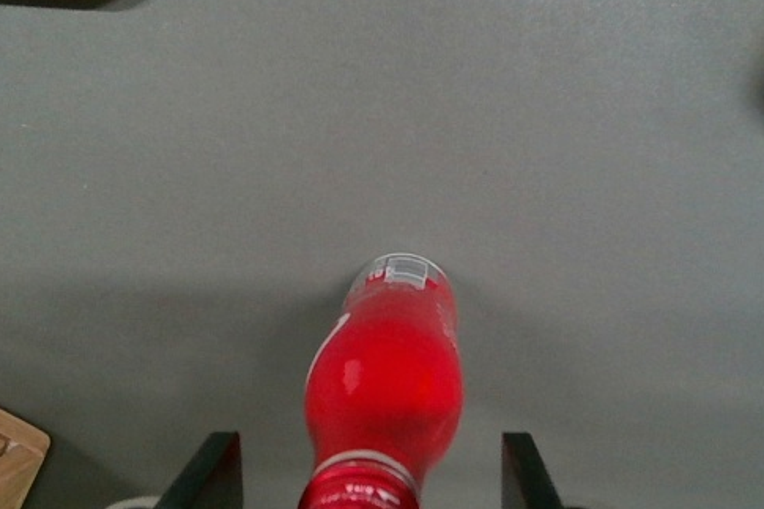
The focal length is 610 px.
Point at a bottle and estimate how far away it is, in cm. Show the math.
Location: (385, 388)
Edge pixels: (305, 413), (443, 453)
Apparent size = √((443 − 305)² + (453 − 413)²) = 144 px
True size ≈ 4.3 cm
Depth = focal length × true size ÷ apparent size = 610 × 4.3 ÷ 144 = 18.2 cm
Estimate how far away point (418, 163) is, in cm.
28.8
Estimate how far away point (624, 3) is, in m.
0.27
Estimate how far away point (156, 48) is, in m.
0.28
